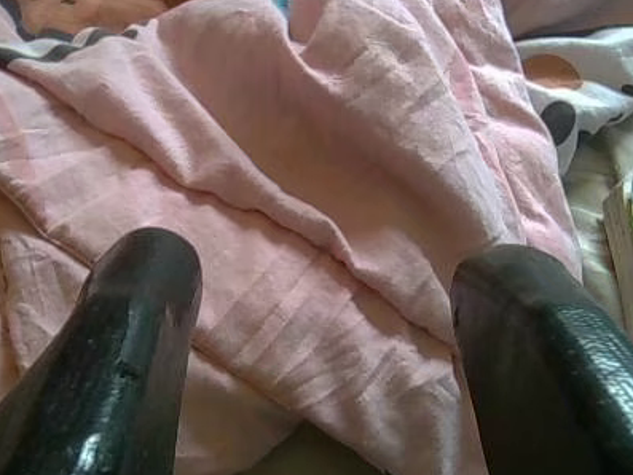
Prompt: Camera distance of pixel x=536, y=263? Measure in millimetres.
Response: 90

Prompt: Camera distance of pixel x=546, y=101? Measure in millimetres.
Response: 326

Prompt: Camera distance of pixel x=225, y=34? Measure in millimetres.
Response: 272

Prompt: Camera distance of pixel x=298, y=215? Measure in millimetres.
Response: 231

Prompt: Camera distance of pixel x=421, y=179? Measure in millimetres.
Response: 234

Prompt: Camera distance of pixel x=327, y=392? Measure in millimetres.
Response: 212

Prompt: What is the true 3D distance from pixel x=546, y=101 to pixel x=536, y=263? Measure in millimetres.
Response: 261

